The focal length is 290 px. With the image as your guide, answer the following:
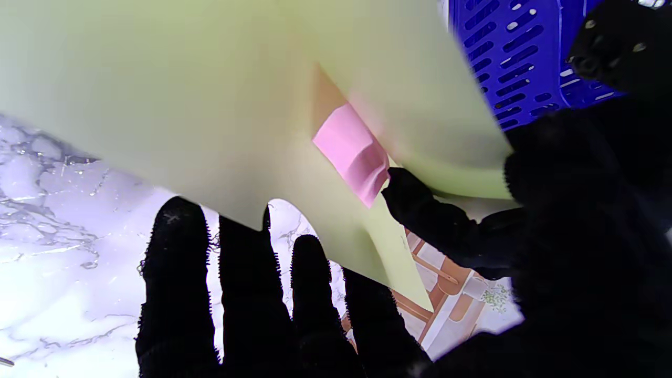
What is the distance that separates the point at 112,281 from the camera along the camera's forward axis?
0.172 meters

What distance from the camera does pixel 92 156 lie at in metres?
0.140

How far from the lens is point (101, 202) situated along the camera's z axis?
0.151 metres

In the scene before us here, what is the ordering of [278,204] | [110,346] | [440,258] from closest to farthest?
[110,346] → [278,204] → [440,258]

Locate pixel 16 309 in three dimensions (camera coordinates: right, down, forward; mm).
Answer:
(-158, 59, 141)

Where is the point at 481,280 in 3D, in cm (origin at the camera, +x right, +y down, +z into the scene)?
(32.1, 18.5, 60.1)

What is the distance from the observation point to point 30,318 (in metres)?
0.147

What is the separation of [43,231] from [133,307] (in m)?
0.079

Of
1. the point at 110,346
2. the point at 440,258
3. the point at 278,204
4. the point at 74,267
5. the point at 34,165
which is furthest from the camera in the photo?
the point at 440,258

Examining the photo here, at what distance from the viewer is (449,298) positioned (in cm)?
59.3

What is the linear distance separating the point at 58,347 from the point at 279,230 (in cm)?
16.4

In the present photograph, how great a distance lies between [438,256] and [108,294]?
611mm

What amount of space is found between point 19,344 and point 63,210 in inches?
3.14

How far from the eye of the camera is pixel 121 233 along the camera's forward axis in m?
0.165

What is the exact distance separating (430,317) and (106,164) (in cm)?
60.0

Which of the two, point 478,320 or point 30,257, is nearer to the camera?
point 30,257

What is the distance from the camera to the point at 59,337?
0.162m

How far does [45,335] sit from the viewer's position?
0.156 metres

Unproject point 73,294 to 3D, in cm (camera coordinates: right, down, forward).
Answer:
(-14.4, 5.7, 15.9)

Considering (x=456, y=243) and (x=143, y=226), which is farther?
(x=143, y=226)

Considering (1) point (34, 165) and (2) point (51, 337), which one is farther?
(2) point (51, 337)

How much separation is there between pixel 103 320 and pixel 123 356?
0.135 ft

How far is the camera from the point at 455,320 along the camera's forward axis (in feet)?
1.859
